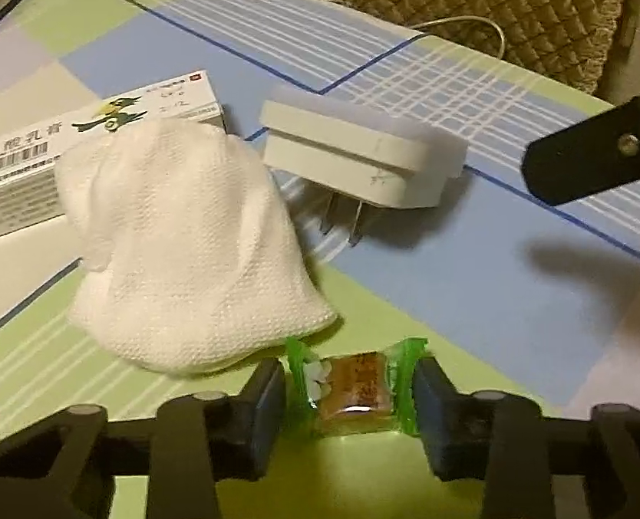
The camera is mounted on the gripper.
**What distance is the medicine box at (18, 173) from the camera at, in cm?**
21.8cm

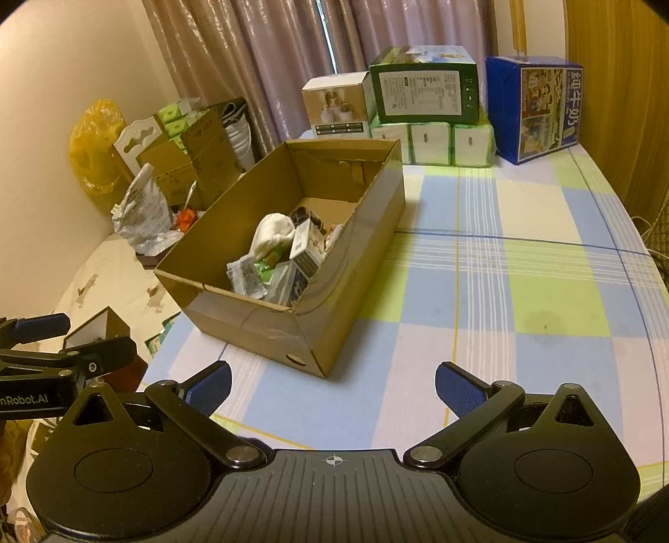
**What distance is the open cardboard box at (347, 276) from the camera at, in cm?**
34.3cm

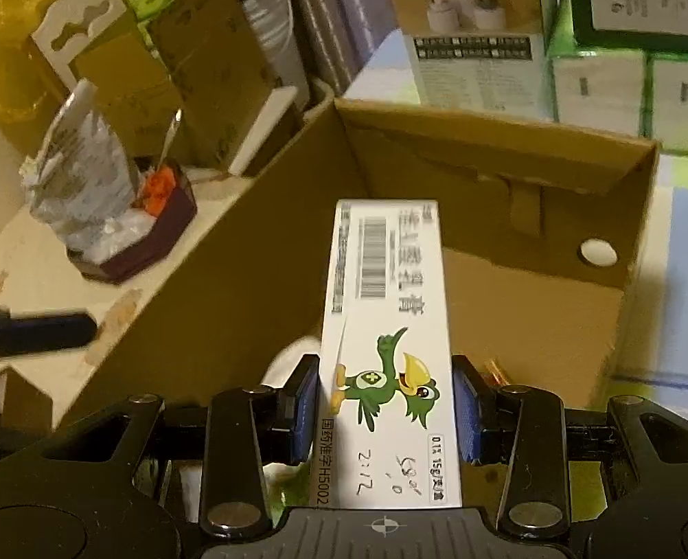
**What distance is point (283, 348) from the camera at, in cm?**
35.9cm

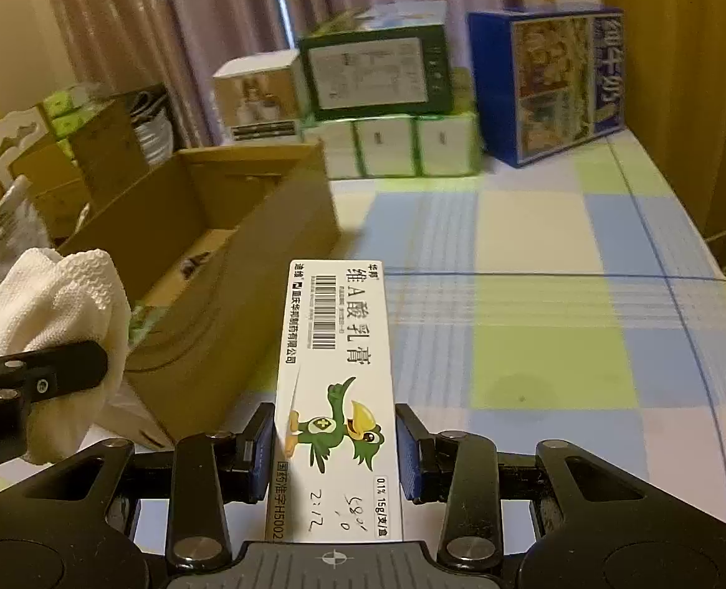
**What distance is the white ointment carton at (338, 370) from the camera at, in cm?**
14.1cm

